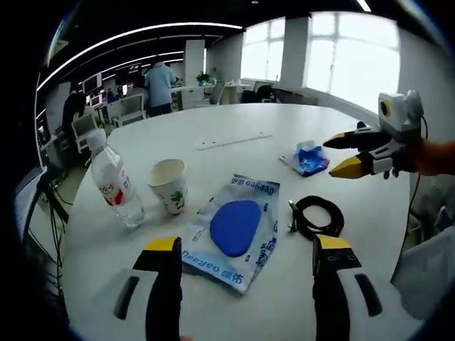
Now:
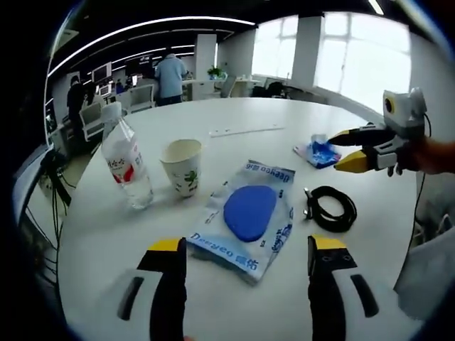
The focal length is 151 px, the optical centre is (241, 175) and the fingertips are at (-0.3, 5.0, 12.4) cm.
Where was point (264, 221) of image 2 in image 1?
[249, 236]
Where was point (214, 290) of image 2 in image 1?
[203, 302]
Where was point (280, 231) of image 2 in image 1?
[264, 245]
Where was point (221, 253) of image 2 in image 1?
[208, 269]
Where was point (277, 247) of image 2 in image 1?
[261, 261]
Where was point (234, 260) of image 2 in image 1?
[220, 275]
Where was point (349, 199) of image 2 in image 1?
[336, 208]
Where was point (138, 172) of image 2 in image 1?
[128, 194]
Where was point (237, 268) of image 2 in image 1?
[223, 283]
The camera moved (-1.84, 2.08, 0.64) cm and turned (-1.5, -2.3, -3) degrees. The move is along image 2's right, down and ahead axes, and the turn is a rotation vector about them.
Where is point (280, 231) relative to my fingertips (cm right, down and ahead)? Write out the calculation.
In image 1: (264, 245)
Lens distortion: small
With the camera's turn undone = (264, 245) rotated by (1.5, 2.3, 3) degrees = (266, 242)
Disparity in x = 266 - 280 = -14 px
Pixels from centre = 266 - 241 = 25 px
Depth = (focal length · move right - pixels from centre · move ahead) / disparity = (151 · (-1.84) - 25 · 0.64) / (-14) = (-277.84 - 16) / (-14) = -293.84 / (-14) = 21.0 cm
Right of the camera ≈ 5.8 cm
Down from the camera ≈ 8.4 cm
Offset = (right, down, depth) - fingertips = (5.8, 8.4, 21.0) - (-0.3, 5.0, 12.4) = (6.1, 3.4, 8.6) cm
Between the fingers? no
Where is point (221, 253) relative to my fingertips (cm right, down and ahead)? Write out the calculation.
In image 1: (208, 269)
Lens distortion: too large to triangulate
Depth by eye ≈ 15.6 cm
Right of the camera ≈ -2.3 cm
Down from the camera ≈ 9.0 cm
Offset = (right, down, depth) - fingertips = (-2.3, 9.0, 15.6) - (-0.3, 5.0, 12.4) = (-2.0, 4.0, 3.2) cm
Between the fingers? no
